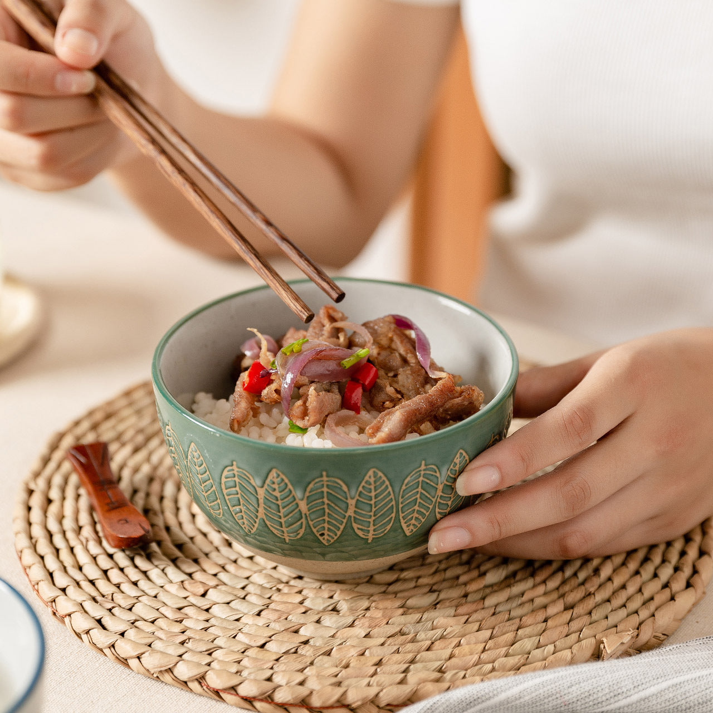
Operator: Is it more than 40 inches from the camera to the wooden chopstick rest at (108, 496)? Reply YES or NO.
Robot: NO
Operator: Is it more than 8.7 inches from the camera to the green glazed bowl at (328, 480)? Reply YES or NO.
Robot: YES
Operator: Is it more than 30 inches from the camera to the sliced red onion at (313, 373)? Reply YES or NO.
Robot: NO
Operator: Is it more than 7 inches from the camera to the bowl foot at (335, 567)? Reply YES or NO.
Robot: YES
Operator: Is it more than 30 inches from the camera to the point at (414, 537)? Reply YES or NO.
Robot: NO
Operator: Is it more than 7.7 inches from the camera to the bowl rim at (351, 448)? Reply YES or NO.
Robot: YES
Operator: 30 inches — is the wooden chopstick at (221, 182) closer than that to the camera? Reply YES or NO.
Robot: YES
